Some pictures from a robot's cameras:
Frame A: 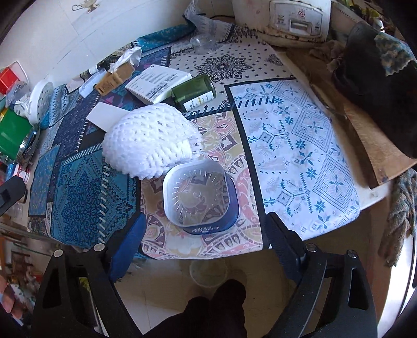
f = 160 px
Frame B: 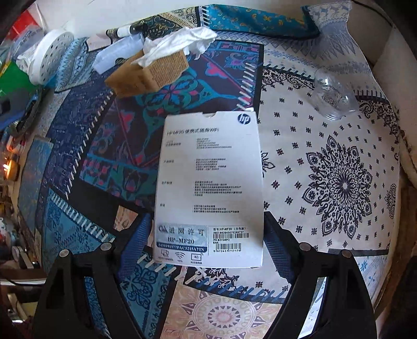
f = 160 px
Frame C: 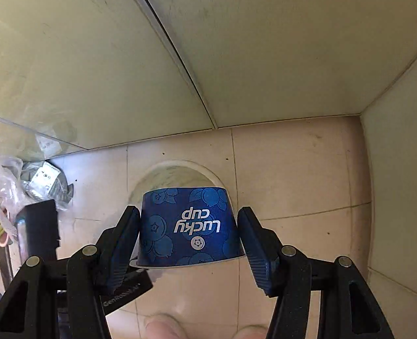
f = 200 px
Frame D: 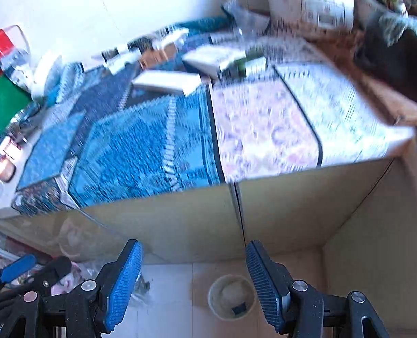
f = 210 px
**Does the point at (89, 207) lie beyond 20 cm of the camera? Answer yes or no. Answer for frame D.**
Yes.

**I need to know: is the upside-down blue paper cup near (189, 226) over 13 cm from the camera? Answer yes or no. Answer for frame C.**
No.

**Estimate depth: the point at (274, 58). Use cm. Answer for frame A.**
~23.4 cm.

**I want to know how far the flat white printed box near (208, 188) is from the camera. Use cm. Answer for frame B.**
~10.3 cm.

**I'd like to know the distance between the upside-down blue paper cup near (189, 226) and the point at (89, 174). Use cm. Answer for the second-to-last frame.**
~53.0 cm.

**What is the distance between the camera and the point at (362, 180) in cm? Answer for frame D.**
~34.8 cm.

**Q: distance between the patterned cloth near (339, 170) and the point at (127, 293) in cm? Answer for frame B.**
~25.1 cm.

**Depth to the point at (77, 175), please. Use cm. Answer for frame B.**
~16.7 cm.

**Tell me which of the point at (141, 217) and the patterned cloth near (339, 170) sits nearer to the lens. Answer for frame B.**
The point at (141, 217).

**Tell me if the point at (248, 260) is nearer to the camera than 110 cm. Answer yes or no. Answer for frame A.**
Yes.

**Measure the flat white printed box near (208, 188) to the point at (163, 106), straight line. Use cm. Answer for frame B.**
~12.0 cm.

